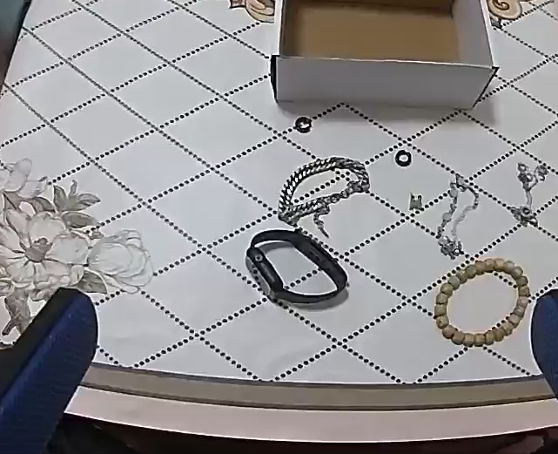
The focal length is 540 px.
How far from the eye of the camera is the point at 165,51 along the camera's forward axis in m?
0.465

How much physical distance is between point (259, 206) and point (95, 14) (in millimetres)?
261

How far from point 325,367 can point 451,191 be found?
174 mm

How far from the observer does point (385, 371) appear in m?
0.384

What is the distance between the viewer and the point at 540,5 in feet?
1.582

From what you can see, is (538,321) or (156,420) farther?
(156,420)

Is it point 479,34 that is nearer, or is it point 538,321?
point 538,321

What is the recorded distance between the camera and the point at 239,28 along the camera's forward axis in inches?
18.61

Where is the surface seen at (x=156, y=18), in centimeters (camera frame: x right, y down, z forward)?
(-12.1, -19.6, 47.7)

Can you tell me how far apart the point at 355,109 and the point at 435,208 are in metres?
0.110

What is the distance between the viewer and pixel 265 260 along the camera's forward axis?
39.1cm

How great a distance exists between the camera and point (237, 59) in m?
0.463

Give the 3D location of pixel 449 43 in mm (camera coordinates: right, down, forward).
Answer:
(161, -170, 463)

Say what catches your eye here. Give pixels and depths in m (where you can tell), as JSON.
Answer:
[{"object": "pendant chain", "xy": [527, 183]}, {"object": "black wristband", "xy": [299, 280], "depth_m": 0.405}, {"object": "open cardboard box", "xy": [382, 30], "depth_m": 0.468}, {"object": "patterned table", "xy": [151, 156], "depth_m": 0.435}, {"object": "silver chain bracelet", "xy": [323, 191]}, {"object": "beaded bracelet", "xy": [482, 300]}]

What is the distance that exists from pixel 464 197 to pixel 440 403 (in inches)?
6.62

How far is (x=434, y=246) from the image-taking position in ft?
1.350

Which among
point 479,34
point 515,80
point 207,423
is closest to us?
point 207,423

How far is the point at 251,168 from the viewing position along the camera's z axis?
1.418 ft
